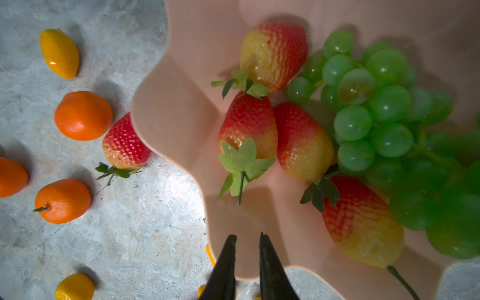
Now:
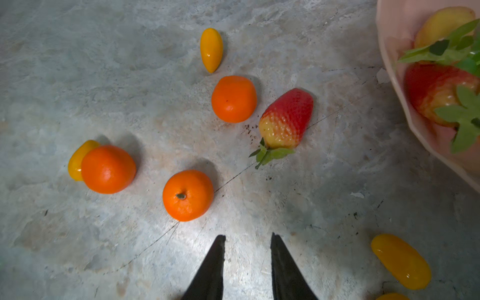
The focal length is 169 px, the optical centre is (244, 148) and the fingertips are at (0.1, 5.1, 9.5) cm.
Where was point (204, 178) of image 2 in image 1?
[72, 189]
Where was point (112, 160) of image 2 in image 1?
out of view
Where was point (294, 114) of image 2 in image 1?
[127, 143]
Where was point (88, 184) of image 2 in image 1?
out of view
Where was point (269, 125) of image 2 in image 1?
[108, 150]
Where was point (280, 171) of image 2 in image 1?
[145, 180]
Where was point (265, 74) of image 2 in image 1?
[125, 81]
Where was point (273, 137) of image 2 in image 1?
[115, 160]
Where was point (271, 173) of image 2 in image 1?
[138, 182]
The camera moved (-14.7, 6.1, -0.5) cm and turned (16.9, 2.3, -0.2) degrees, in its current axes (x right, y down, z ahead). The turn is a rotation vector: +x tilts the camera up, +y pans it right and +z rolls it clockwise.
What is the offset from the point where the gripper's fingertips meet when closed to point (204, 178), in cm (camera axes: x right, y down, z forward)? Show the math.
In image 1: (72, 189)
Lens distortion: small
Corrected for the turn = (72, 189) rotated by (-16.9, -2.3, 0.2) degrees = (33, 251)
Parallax in x = 33 − 204 = -171 px
Pixels from centre = 33 − 244 = -211 px
Depth = (focal length × move right − pixels from centre × move ahead) ÷ parallax = (169 × (-14.7) − (-211) × (-0.5)) ÷ (-171) = (-2484.3 − 105.5) ÷ (-171) = -2589.8 ÷ (-171) = 15.1 cm
Right of the camera ≈ -3.6 cm
Down from the camera ≈ 2.5 cm
From the fingertips = (right, down, depth) − fingertips = (-3.6, 2.5, 15.1) − (0.1, 5.1, 9.5) = (-3.7, -2.6, 5.6) cm
Would closing now pinch that exact spot? no
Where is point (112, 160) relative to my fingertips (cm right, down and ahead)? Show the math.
In image 1: out of view, so can't triangulate
Depth ≈ 15.4 cm
Right of the camera = (x − centre x) × depth ÷ focal length = (112 − 244) × 15.4 ÷ 169 = -12.0 cm
Down from the camera = (y − centre y) × depth ÷ focal length = (160 − 148) × 15.4 ÷ 169 = 1.1 cm
From the fingertips = (right, down, depth) − fingertips = (-12.0, 1.1, 15.4) − (0.1, 5.1, 9.5) = (-12.1, -4.0, 5.9) cm
Would closing now pinch that exact spot? no
